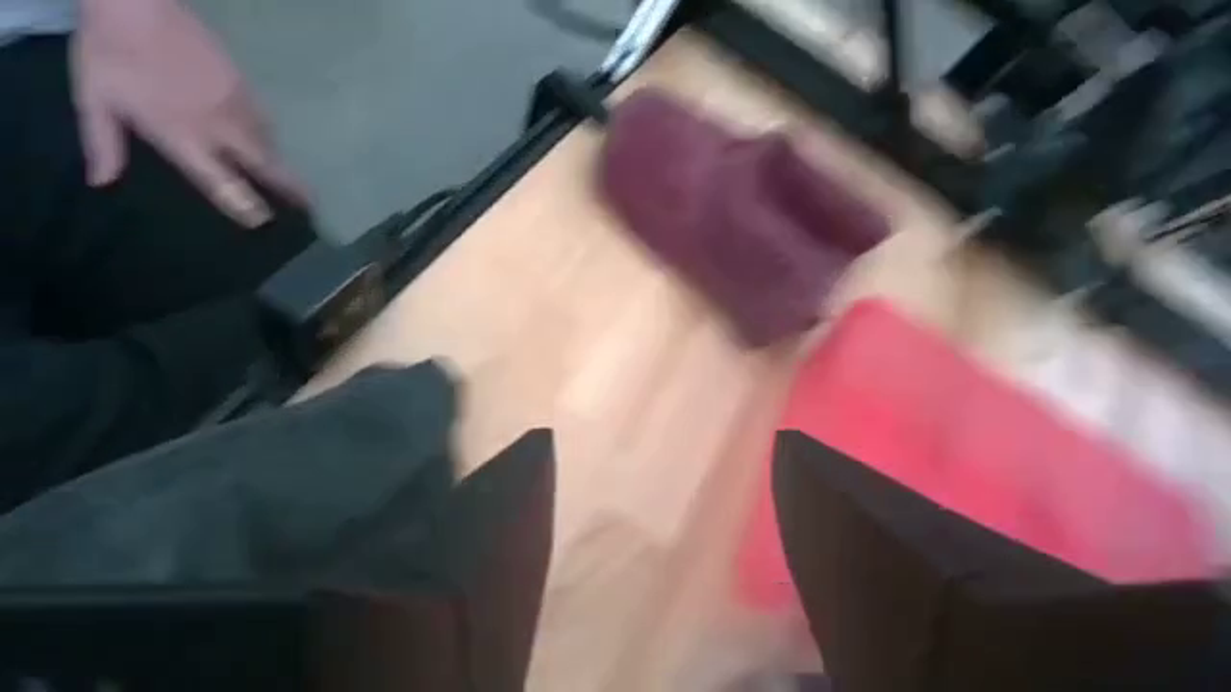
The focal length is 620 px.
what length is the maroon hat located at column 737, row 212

It measures roughly 18.4 centimetres.

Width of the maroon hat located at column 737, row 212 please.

11.6 centimetres, roughly.

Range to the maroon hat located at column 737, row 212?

Somewhere near 38.9 centimetres.

